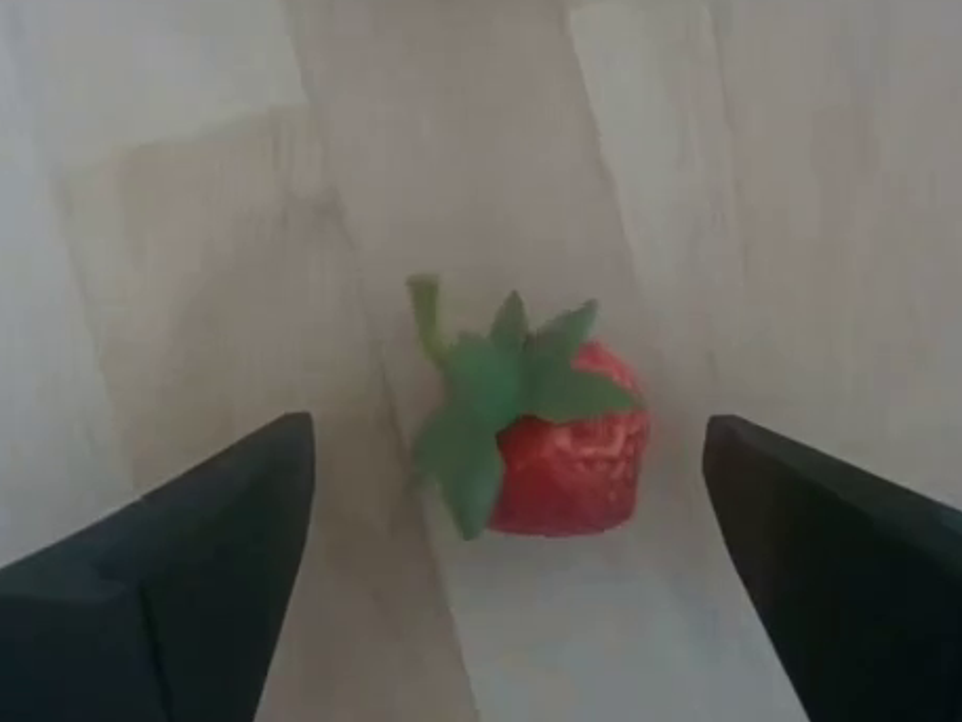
pre-approach fingertip alignment for the strawberry near <531, 440> ... 0.3 centimeters right and 0.9 centimeters up
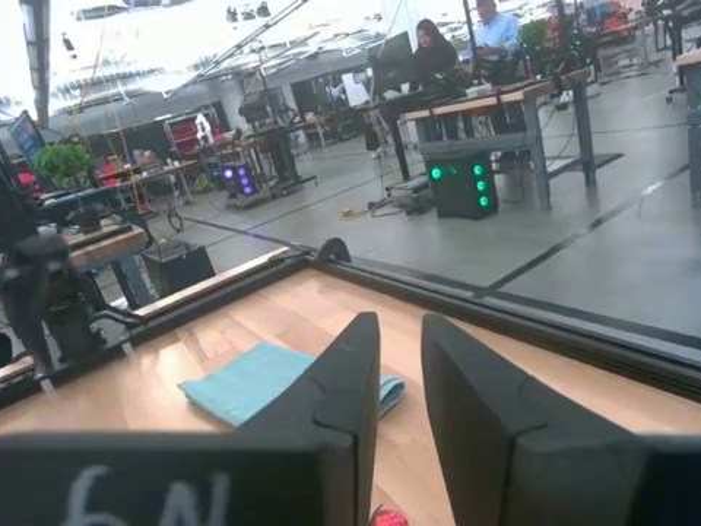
pre-approach fingertip alignment for the teal cloth near <235, 392> ... 13.4 centimeters left and 23.4 centimeters down
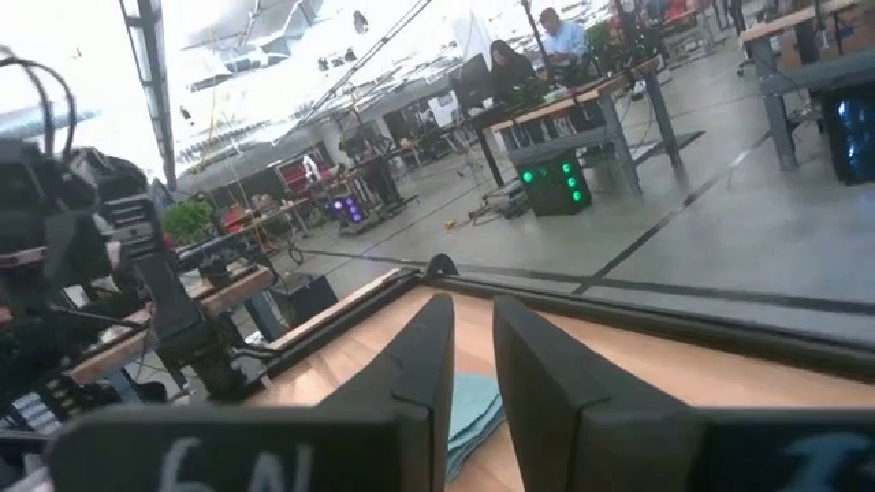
pre-approach fingertip alignment for the teal cloth near <479, 407> ... 2.8 centimeters right and 21.8 centimeters down
